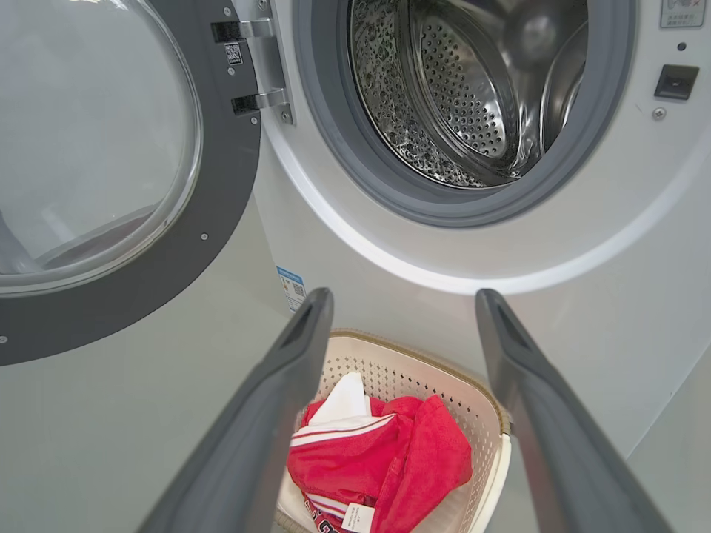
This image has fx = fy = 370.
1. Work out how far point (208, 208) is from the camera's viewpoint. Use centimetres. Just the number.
40.9
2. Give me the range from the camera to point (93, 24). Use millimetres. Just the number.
287
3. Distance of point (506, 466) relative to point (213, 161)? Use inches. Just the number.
15.9
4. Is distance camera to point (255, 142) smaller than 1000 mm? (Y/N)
Y
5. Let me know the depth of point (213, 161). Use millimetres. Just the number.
393
